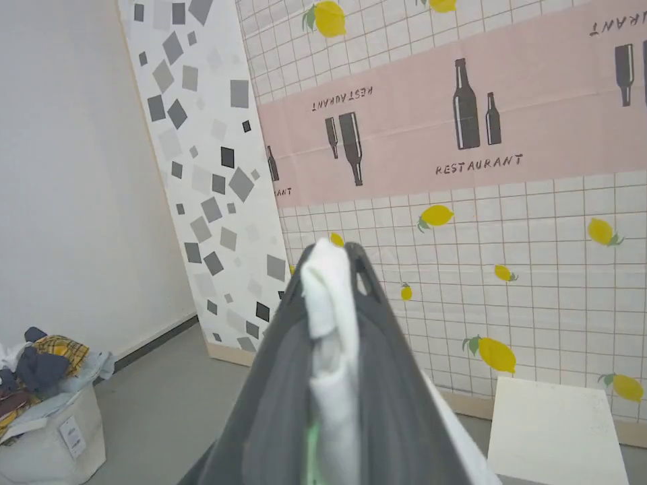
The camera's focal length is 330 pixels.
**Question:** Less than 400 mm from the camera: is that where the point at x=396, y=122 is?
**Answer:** No.

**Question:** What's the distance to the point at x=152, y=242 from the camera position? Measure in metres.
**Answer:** The camera is separated from the point at x=152, y=242 by 1.666 m.

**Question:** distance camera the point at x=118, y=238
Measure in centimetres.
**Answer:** The depth of the point at x=118, y=238 is 152.4 cm.

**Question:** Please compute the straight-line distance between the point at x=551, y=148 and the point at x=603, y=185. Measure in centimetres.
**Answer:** The real-world distance between the point at x=551, y=148 and the point at x=603, y=185 is approximately 12.0 cm.

